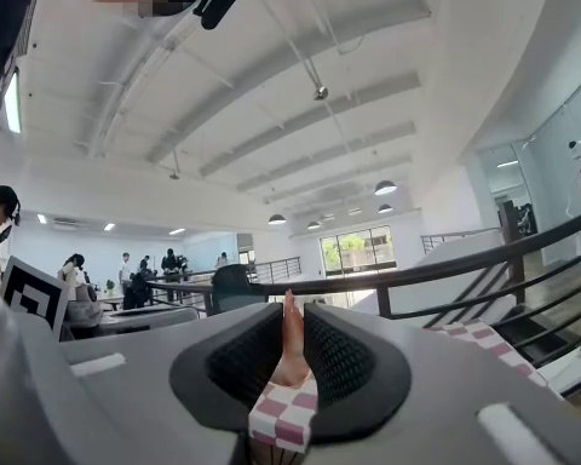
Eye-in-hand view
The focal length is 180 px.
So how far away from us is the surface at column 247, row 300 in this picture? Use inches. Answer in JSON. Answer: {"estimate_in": 41.7}
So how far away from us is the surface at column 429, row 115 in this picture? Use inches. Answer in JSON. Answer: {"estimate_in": 103.1}
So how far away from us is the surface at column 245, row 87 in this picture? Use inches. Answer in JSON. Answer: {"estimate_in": 83.3}
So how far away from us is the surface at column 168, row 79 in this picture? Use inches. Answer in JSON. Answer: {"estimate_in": 67.3}
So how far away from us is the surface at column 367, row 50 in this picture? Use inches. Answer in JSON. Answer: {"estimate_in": 68.3}
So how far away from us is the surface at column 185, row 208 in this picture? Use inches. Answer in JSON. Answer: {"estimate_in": 169.6}
